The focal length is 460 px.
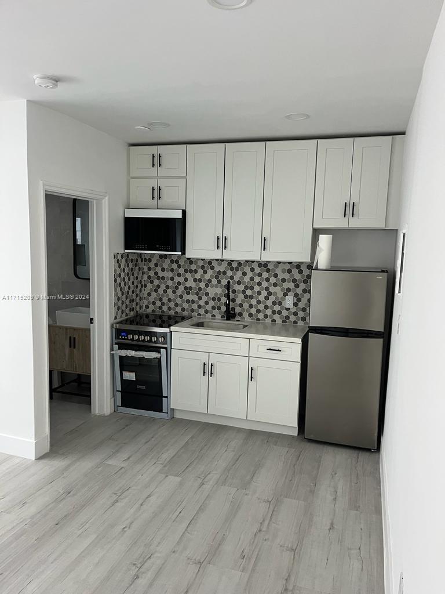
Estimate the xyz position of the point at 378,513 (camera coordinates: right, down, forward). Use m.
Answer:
(0.99, 1.37, 2.95)

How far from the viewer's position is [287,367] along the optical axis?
395 cm

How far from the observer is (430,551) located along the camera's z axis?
1.17 m

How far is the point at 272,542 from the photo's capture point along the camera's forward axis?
2.64 m

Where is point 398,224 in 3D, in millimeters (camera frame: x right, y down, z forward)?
(1397, -571, 3682)

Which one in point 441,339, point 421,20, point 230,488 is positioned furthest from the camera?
point 230,488

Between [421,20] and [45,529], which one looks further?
[45,529]

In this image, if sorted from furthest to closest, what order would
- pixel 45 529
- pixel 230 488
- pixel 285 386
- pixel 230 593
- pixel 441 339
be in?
1. pixel 285 386
2. pixel 230 488
3. pixel 45 529
4. pixel 230 593
5. pixel 441 339

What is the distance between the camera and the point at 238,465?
11.6 feet

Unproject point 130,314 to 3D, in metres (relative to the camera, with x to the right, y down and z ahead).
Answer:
(-0.95, 0.18, 4.79)

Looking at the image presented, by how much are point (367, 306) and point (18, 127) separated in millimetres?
2889

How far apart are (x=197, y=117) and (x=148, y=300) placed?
2.16 meters

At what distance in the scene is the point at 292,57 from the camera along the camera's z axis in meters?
2.34

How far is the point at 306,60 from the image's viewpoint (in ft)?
7.78

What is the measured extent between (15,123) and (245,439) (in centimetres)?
302

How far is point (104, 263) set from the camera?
4270 millimetres

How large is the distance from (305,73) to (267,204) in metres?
1.63

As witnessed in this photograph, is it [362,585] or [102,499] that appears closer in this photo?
[362,585]

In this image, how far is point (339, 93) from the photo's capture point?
286cm

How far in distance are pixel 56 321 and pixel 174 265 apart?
1.43 meters

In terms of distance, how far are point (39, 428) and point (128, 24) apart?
9.32ft

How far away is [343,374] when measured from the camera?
12.4ft
